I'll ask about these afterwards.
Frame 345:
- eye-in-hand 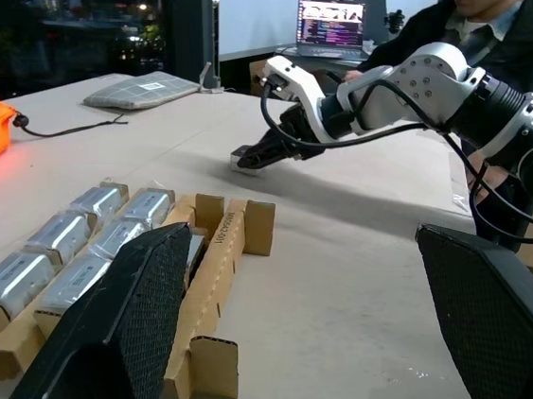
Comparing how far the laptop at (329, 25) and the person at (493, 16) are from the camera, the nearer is the person.
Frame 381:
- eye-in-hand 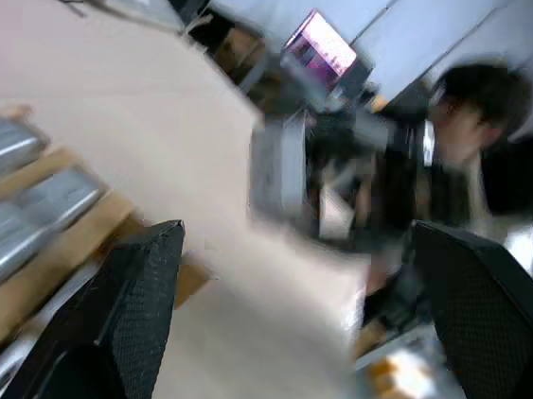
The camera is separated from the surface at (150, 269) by 3.0 inches.
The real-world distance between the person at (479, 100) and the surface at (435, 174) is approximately 32.0 inches.
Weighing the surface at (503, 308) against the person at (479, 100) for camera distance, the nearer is the surface at (503, 308).
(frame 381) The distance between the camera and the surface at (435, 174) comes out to 7.5 inches.
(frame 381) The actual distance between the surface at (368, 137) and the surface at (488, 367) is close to 5.5 inches.
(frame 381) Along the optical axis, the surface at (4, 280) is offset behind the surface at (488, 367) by 3.8 inches.
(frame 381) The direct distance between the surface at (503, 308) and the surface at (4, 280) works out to 7.4 inches.
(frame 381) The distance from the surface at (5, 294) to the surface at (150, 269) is 5.0 inches.
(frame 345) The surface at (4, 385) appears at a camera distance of 8.2 inches.
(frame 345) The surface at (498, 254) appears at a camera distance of 2.9 inches.
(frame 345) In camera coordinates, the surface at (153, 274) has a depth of 2.9 inches.
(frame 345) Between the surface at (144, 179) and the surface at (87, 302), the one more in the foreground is the surface at (87, 302).
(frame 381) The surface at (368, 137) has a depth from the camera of 7.6 inches.
